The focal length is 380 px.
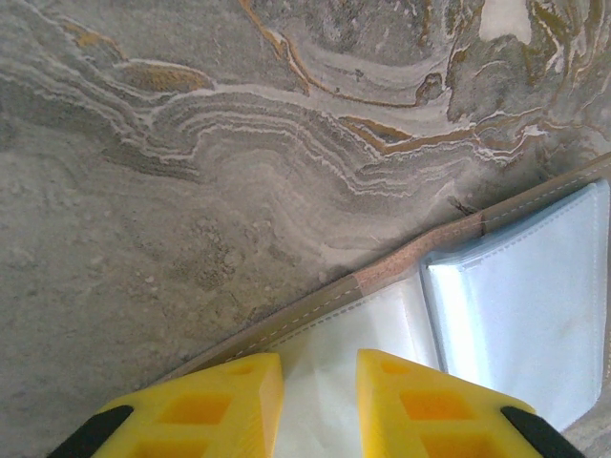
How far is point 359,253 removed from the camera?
0.100m

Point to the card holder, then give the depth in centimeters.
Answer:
(516, 315), 11.0 centimeters

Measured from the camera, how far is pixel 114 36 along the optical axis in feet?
0.216

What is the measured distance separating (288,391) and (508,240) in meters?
0.071

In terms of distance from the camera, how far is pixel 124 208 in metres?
0.073

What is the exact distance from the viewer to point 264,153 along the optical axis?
0.083 metres

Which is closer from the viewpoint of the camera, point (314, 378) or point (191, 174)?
point (191, 174)

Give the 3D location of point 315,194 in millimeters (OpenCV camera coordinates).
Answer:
(1, -9, 90)

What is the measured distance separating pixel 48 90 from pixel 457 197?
4.02 inches

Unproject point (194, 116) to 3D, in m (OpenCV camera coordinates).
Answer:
(-0.023, -0.023, 0.075)

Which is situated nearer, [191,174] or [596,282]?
[191,174]

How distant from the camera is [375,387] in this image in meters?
0.069

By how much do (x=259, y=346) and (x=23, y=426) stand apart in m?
0.049

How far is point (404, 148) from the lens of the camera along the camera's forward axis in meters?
0.099

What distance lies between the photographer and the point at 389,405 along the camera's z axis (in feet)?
0.207

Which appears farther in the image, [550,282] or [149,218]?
[550,282]

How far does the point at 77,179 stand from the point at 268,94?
4.1 cm

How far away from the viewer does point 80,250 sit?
71 millimetres
